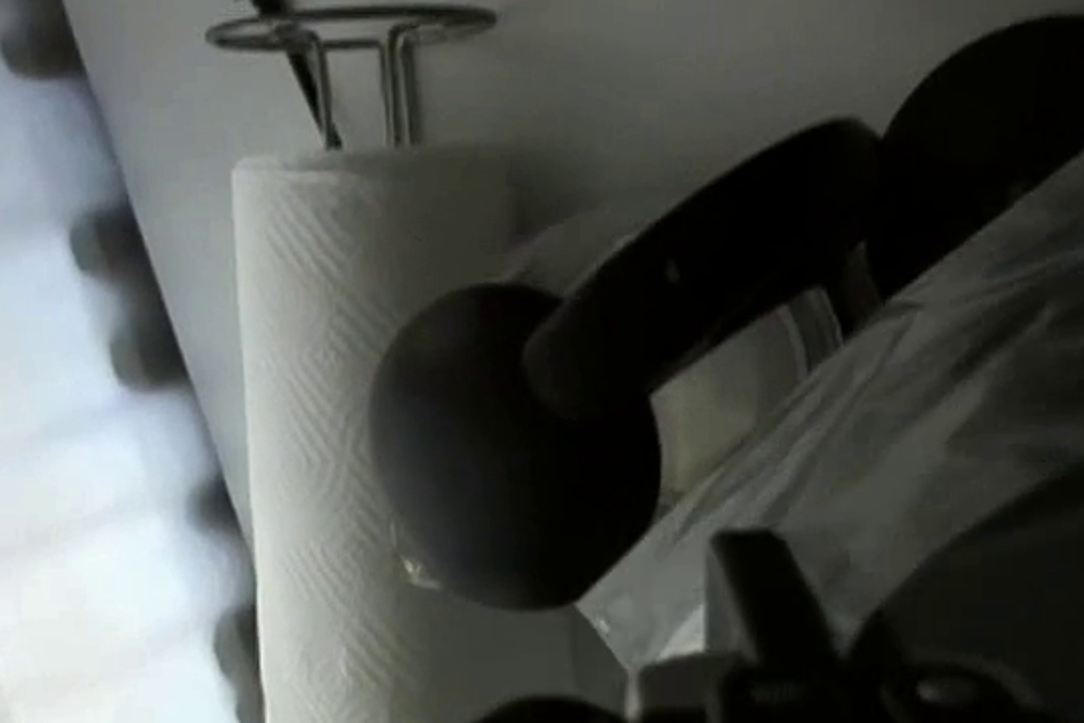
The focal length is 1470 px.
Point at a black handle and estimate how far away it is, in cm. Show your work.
Pixel: (763, 231)
Opposite edges: (672, 212), (745, 325)
Span in the image = √((745 − 672)² + (325 − 212)²) = 135 px
Actual span ≈ 4.4 cm
Depth = focal length × actual span / span in the image = 1470 × 4.4 / 135 = 47.9 cm
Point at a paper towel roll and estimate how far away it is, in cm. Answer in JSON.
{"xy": [370, 225], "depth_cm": 61.7}
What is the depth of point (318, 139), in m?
0.734
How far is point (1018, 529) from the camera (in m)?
0.415
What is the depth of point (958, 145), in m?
0.578
